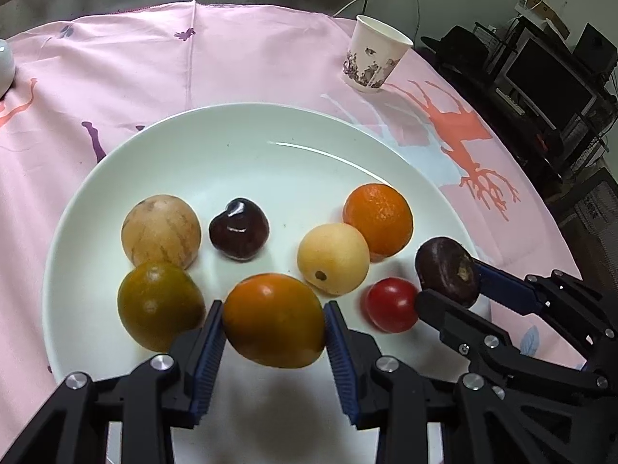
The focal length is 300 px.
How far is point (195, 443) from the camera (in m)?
0.11
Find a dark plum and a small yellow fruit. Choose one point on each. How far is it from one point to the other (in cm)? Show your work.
Dark plum: at (237, 229), depth ≈ 15.1 cm
Small yellow fruit: at (333, 253), depth ≈ 14.4 cm
Gap in the image plane ≈ 5.0 cm
Depth gap = 15.1 − 14.4 = 0.7 cm
Straight-line distance = √(gap in the image plane² + depth gap²) = √(5.0² + 0.7²) = 5.0 cm
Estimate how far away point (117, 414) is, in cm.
6.1
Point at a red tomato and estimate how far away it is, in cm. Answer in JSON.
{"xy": [389, 301], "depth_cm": 14.2}
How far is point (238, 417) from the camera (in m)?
0.12
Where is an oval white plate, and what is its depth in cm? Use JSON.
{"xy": [274, 457], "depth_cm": 11.1}
